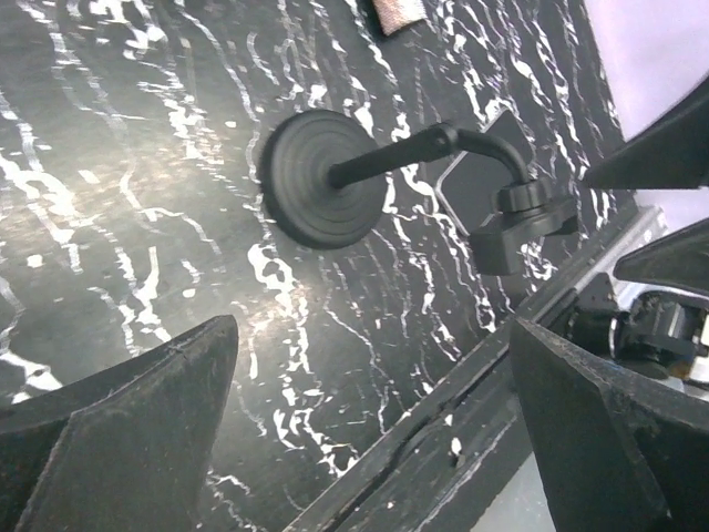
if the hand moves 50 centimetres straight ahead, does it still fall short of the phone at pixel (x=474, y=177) No
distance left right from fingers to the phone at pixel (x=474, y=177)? The sideways correction needed to align the end effector with the phone at pixel (x=474, y=177) is 10.0 centimetres to the right.
